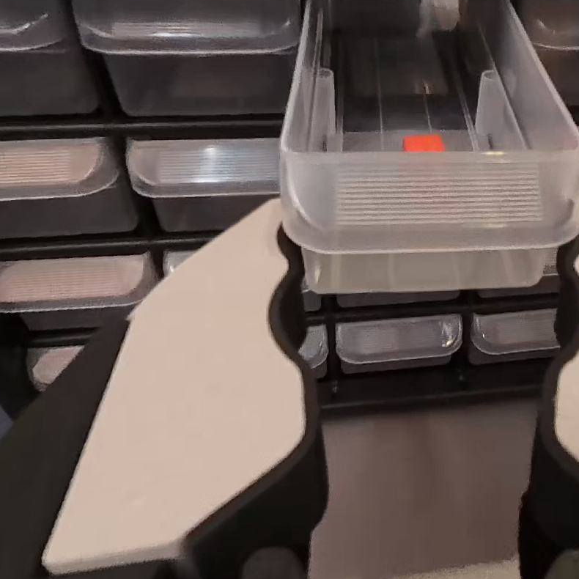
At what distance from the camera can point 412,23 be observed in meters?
0.176

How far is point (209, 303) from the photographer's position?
0.100 meters

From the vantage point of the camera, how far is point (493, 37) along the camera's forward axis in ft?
0.484

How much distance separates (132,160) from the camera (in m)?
0.195

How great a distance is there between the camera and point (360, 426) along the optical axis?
11.36 inches

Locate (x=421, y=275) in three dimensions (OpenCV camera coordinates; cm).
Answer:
(2.6, -0.3, 11.0)

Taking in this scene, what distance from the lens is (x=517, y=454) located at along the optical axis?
0.871 ft

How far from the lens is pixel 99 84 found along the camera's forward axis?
0.605 feet

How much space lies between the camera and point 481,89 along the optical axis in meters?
0.135

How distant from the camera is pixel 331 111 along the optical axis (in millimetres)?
146
